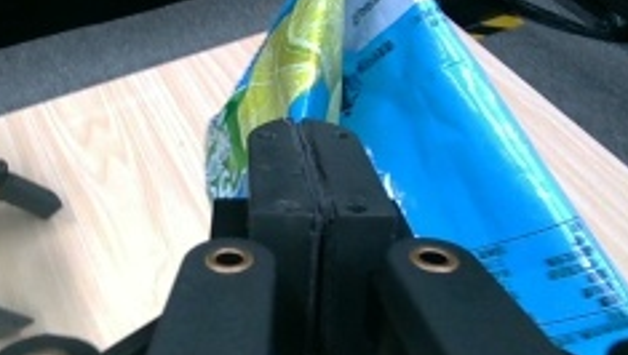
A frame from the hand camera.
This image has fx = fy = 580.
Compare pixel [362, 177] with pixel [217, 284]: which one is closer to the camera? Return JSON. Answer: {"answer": "pixel [217, 284]"}
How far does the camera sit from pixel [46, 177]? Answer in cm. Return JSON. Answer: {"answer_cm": 40.4}
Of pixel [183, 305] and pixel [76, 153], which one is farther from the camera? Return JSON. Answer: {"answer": "pixel [76, 153]"}
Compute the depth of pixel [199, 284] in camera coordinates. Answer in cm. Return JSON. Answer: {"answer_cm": 6.5}
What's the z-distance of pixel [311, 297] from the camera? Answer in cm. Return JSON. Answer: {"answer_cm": 8.3}
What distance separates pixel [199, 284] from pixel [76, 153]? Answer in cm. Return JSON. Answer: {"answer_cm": 39.3}
